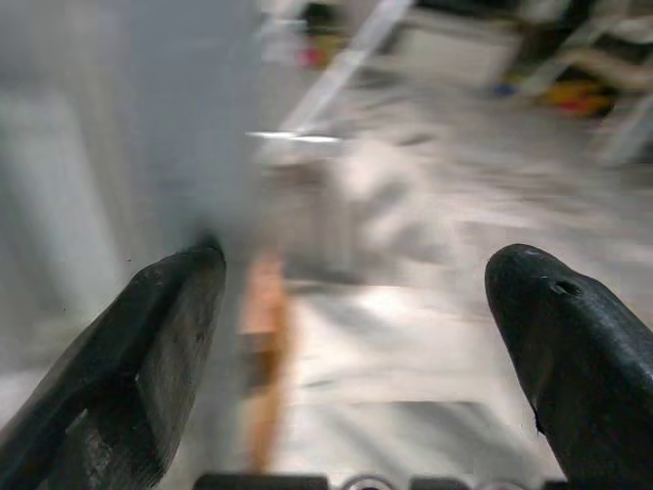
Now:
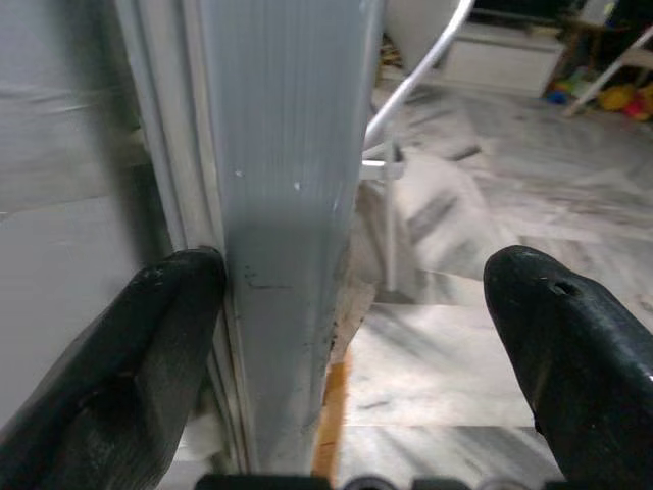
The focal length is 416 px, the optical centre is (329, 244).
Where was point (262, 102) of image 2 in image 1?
out of view
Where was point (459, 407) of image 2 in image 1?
[401, 385]
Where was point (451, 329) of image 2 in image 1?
[395, 309]
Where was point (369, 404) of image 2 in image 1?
[312, 383]
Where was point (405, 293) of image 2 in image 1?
[348, 273]
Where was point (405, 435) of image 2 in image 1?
[348, 412]
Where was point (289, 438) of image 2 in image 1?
hidden
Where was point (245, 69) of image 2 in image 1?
out of view
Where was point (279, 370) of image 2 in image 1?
hidden
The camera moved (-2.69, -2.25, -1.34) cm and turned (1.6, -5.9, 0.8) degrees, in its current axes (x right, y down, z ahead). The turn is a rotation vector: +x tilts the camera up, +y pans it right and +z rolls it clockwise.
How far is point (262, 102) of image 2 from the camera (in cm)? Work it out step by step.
Match in image 1: out of view, so can't triangulate
Depth by eye ≈ 7.3 cm
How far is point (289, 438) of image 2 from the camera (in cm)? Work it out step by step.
Match in image 1: hidden, so can't triangulate
Depth by eye ≈ 15.7 cm
